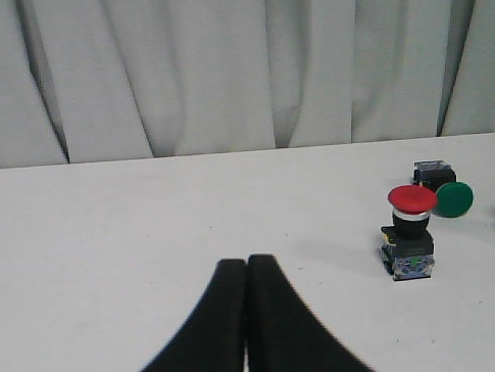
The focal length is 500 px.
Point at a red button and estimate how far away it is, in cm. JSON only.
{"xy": [412, 199], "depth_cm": 40.7}
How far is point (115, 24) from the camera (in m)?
0.593
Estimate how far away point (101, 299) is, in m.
0.434
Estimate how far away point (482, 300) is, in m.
0.412
